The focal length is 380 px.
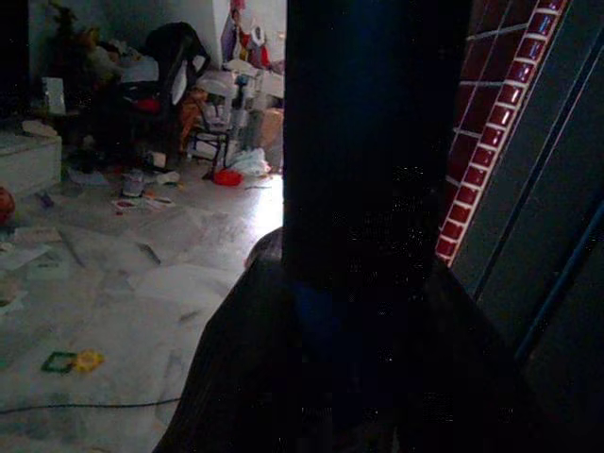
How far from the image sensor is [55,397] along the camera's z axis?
982 mm

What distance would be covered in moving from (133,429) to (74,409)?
6.33 inches

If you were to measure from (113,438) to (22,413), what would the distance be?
0.742 feet

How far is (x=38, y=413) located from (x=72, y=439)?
0.116 m

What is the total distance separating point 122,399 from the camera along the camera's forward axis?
102.4 centimetres

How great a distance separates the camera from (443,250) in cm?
42.8

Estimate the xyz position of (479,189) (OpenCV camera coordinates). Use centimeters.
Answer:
(18.4, -3.4, 39.8)

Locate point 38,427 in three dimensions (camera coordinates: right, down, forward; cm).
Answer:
(-61.8, 48.2, 90.7)

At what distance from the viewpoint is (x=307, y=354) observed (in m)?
0.063

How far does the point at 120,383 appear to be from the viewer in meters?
1.068

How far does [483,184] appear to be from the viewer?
0.395 meters

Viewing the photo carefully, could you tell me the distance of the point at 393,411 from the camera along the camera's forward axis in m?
0.068

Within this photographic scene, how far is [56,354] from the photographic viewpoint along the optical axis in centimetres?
110.6

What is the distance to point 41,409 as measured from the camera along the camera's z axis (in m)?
0.947

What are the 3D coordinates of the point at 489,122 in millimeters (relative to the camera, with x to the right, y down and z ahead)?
(191, -102, 391)
